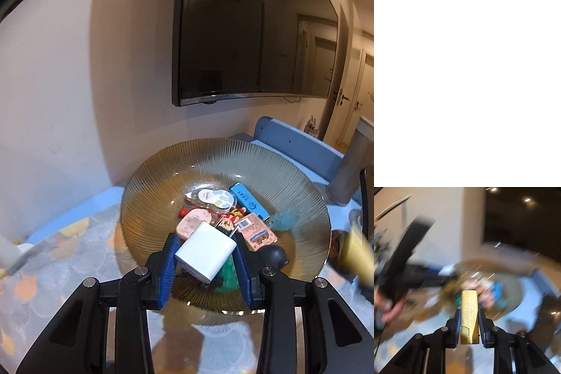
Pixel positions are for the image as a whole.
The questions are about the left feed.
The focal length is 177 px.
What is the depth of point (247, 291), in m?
0.07
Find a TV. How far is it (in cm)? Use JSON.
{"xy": [249, 49], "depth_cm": 21.6}
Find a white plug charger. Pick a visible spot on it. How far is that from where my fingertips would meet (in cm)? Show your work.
Where the fingertips would meet: at (203, 237), depth ≈ 13.1 cm
White plug charger: at (206, 251), depth ≈ 9.2 cm
Ahead = object depth - fingertip depth = 9.2 - 13.1 = -3.9 cm
Right of the fingertips ≈ 0.1 cm
Down from the fingertips ≈ -0.2 cm
Total distance = √(ahead² + right² + down²) = √((-3.9)² + 0.1² + (-0.2)²) = 3.9 cm
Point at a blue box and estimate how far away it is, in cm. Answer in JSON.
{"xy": [249, 200], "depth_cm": 27.7}
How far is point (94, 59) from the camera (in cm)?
16.2
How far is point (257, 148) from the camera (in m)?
0.29
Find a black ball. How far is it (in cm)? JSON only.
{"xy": [274, 254], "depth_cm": 17.9}
